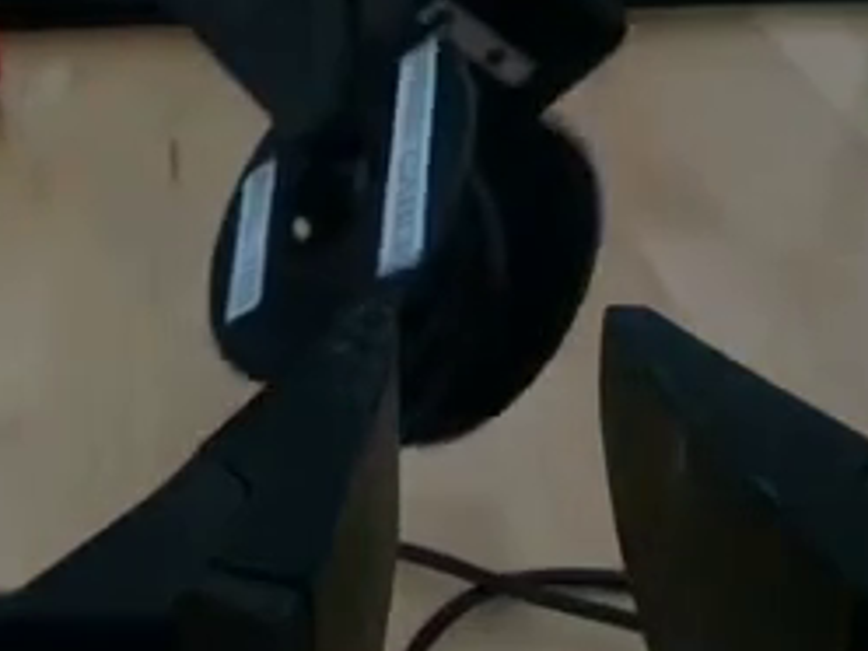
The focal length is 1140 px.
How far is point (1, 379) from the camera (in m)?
0.36
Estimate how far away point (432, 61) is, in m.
0.21
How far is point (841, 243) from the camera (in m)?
0.44
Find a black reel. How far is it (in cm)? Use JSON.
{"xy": [446, 208], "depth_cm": 17.8}
